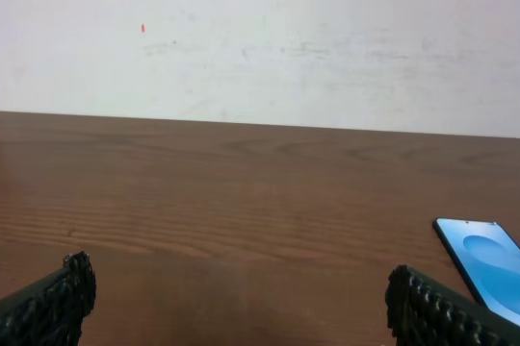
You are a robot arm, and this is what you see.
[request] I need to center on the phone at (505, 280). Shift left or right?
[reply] Right
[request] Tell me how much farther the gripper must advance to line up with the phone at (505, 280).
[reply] About 14.8 centimetres
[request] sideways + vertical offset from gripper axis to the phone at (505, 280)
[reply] 24.9 centimetres right, 14.6 centimetres down
